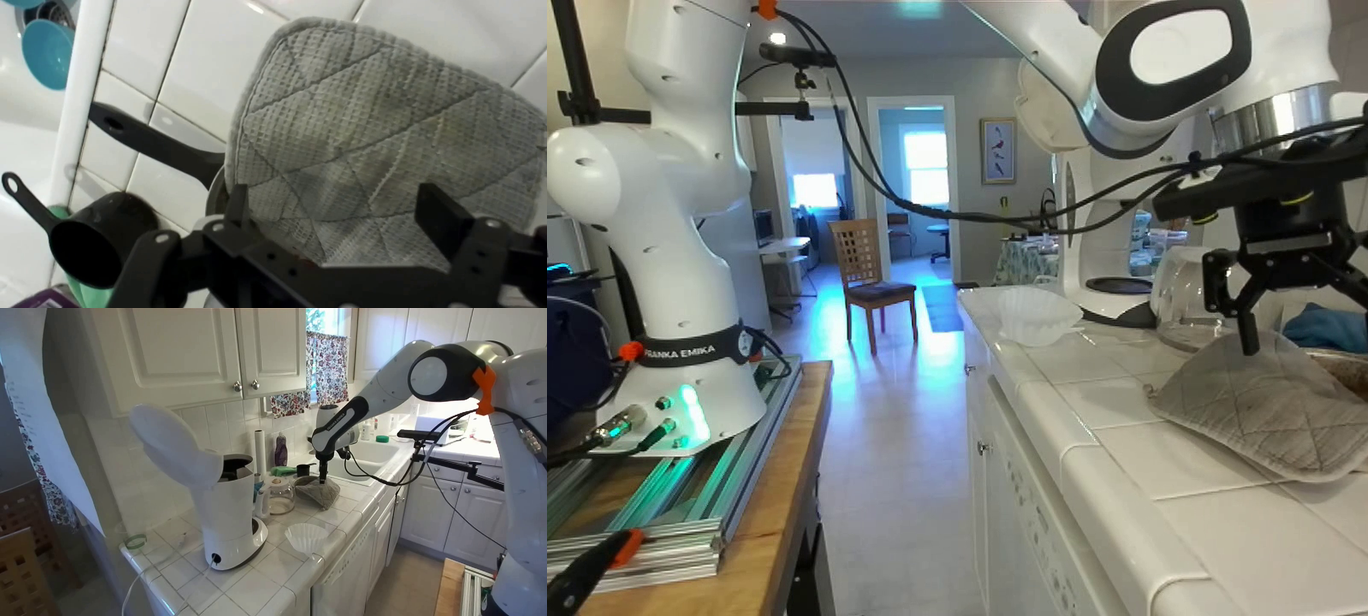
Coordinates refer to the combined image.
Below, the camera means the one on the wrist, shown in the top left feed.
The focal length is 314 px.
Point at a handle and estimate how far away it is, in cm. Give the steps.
Pixel: (162, 145)
Opposite edges: (91, 105), (217, 172)
Apparent size = √((217 − 91)² + (172 − 105)²) = 143 px
Actual size ≈ 10.4 cm
Distance from the camera = focal length × actual size ÷ apparent size = 314 × 10.4 ÷ 143 = 22.8 cm
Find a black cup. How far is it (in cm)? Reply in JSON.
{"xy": [93, 239], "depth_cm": 30.9}
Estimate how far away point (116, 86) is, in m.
0.274
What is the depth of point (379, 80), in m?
0.176
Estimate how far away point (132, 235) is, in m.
0.288
